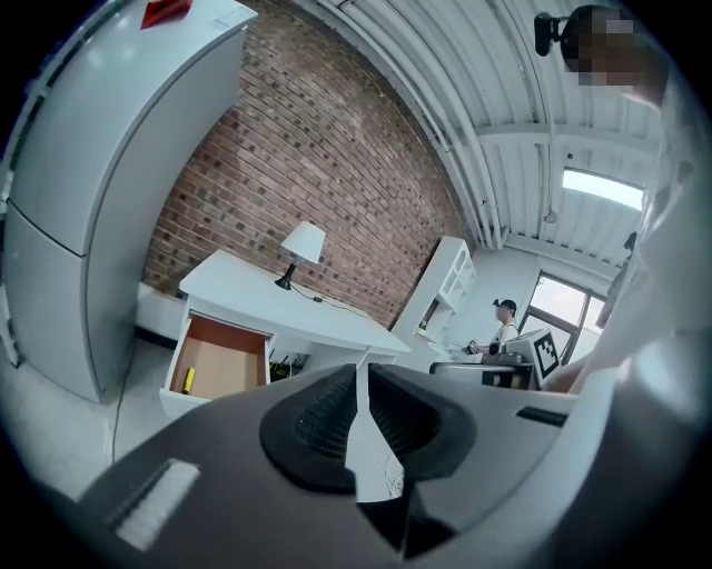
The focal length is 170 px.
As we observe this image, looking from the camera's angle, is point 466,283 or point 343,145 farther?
point 466,283

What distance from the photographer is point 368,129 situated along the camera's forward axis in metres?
1.008

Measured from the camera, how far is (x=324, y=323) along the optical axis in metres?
0.719

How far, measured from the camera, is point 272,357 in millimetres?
1106

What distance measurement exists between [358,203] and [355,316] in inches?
32.74

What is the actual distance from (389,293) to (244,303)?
1454 millimetres

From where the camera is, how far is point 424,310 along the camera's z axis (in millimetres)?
1724

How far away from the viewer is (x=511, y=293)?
2133mm

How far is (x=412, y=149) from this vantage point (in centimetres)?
128.3

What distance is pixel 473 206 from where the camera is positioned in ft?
6.426

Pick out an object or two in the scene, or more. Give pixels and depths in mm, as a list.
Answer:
- drawer [223,358]: 483 mm

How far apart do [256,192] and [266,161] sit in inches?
7.56

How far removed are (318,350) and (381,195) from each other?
52.20 inches

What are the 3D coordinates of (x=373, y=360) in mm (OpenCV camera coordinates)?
(92, 532, 1098)

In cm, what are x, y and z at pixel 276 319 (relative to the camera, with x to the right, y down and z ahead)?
(-27.0, 11.7, 50.6)

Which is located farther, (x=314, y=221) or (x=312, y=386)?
(x=314, y=221)

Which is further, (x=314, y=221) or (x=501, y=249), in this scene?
(x=501, y=249)

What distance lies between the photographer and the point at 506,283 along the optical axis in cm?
222.4
